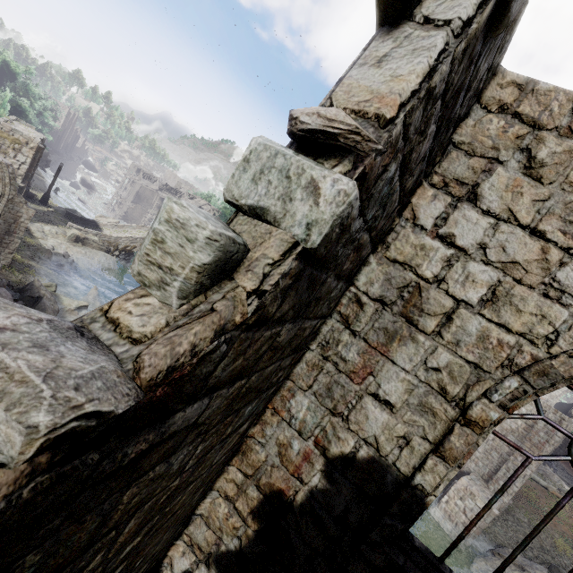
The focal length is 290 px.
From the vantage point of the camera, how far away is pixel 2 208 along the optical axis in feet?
50.1

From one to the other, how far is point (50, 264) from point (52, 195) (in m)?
24.6

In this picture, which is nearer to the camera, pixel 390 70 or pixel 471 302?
pixel 390 70

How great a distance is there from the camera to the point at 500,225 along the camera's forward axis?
8.57 ft

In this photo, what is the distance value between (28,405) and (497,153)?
3568 millimetres

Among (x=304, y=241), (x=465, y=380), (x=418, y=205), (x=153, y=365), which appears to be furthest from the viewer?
(x=418, y=205)

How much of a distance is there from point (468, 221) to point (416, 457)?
7.48ft

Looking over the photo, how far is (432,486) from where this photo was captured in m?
2.63

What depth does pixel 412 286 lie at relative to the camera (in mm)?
2828

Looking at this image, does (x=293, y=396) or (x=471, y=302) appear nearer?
(x=471, y=302)

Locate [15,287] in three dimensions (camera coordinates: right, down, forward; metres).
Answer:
(-14.95, 0.07, 15.81)

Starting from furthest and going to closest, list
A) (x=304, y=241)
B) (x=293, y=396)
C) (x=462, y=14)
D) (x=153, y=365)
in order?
(x=293, y=396) → (x=462, y=14) → (x=304, y=241) → (x=153, y=365)

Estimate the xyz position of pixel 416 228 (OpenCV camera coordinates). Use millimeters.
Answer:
(1296, -574, 2850)

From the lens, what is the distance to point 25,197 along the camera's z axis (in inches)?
1105

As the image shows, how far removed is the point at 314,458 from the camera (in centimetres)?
304

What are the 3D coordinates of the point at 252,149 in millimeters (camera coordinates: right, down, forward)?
(-159, -648, 1359)

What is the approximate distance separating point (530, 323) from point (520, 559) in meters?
24.8

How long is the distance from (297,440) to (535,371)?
2308 mm

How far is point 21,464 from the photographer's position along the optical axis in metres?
0.67

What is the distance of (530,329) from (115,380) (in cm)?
309

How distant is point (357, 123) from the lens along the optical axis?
1.37m

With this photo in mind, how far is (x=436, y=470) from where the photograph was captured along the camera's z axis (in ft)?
8.64

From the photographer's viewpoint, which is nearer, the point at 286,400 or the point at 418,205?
the point at 418,205
